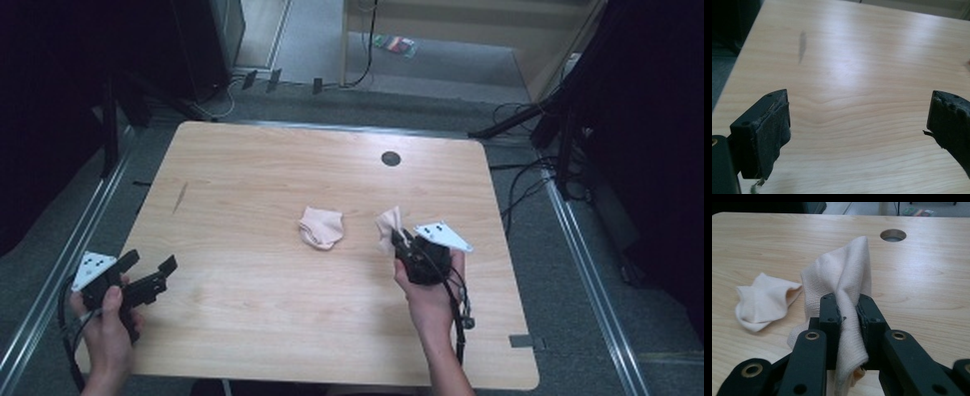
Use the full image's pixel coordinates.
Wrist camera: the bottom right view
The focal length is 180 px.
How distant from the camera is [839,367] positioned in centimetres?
7.4

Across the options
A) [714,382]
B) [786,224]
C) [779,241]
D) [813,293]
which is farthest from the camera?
[786,224]

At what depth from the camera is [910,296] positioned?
243 mm

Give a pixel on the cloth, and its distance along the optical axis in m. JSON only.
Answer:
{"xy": [843, 275], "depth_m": 0.100}

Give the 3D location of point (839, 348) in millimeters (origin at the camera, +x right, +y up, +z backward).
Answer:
(-1, -22, -77)

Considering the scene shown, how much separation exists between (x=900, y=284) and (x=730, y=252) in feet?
1.157

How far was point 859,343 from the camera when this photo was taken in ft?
0.251

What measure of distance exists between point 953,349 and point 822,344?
0.183 meters

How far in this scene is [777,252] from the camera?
348mm

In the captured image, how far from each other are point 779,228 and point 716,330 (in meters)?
0.282

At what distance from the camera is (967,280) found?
0.256 m

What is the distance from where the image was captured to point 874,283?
0.265 meters

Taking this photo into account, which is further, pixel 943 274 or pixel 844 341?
pixel 943 274

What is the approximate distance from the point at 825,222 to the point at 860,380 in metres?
0.361

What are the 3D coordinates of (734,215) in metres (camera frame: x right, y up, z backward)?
(-0.321, 0.251, -0.505)

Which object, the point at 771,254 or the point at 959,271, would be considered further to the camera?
the point at 771,254

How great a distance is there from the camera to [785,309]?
22.6cm

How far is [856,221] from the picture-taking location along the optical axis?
15.85 inches
